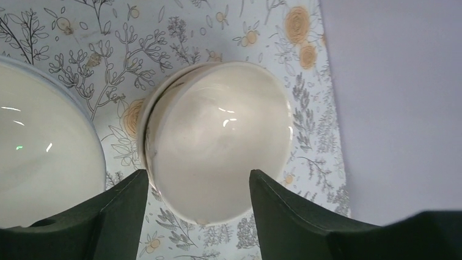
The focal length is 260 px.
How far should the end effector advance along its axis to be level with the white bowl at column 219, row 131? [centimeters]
7.4 centimeters.

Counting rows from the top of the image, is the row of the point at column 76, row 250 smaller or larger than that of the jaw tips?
Larger.

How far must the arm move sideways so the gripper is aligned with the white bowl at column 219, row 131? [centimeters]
1.6 centimeters right.

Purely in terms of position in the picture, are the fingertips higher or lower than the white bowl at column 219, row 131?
Lower.

